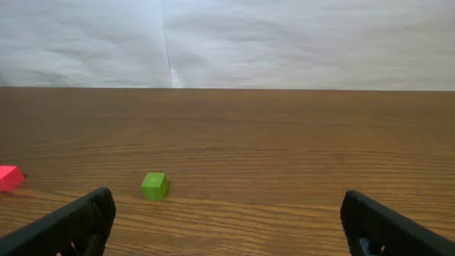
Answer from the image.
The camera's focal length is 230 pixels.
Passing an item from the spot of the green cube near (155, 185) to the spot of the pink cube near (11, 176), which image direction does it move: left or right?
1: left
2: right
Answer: 1
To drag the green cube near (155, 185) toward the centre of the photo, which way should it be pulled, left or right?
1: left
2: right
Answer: 2
